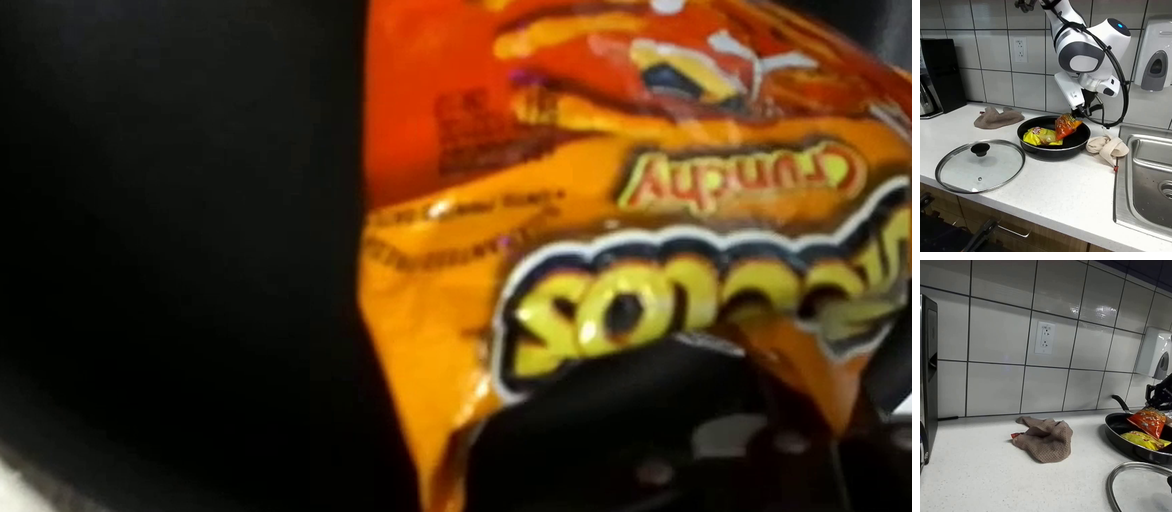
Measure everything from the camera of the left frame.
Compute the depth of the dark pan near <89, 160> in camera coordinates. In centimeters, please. About 19.4 cm.
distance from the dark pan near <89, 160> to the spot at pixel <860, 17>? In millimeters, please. About 190 mm.
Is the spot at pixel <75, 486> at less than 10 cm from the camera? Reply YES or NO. NO.
